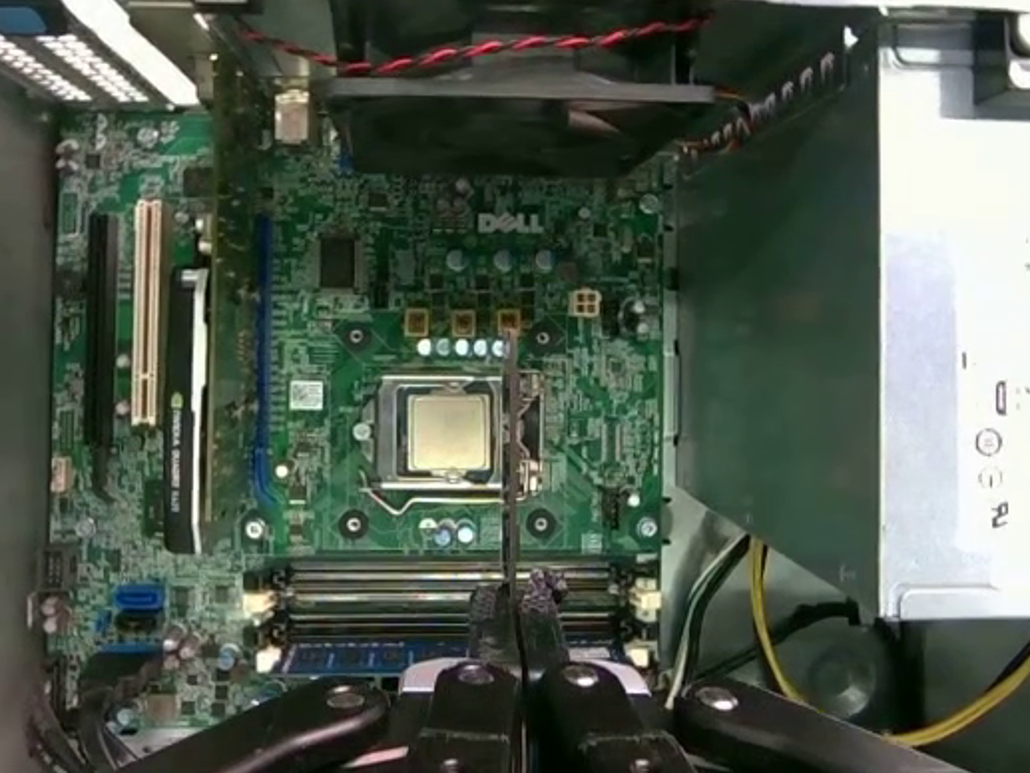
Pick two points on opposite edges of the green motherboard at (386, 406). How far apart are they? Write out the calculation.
Real size ≈ 24.3 cm
Opposite edges: (54, 393), (661, 418)
Size in pixels = √((661 - 54)² + (418 - 393)²) = 608 px
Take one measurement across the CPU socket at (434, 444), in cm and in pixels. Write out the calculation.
Real size ≈ 4.6 cm
Opposite edges: (434, 375), (434, 491)
Size in pixels = 491 - 375 = 116 px
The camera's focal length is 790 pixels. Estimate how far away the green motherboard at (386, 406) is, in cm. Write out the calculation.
Distance from the camera = focal length · real size / size in pixels = 790 · 24.3 / 608 = 31.6 cm
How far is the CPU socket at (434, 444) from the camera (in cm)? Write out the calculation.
Distance from the camera = focal length · real size / size in pixels = 790 · 4.6 / 116 = 31.3 cm
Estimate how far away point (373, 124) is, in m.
0.20
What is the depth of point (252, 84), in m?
0.28
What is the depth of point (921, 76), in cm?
18.5
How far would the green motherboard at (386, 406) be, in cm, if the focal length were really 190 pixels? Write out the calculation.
Distance from the camera = focal length · real size / size in pixels = 190 · 24.3 / 608 = 7.6 cm
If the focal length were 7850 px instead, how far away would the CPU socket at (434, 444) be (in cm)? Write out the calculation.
Distance from the camera = focal length · real size / size in pixels = 7850 · 4.6 / 116 = 311.3 cm
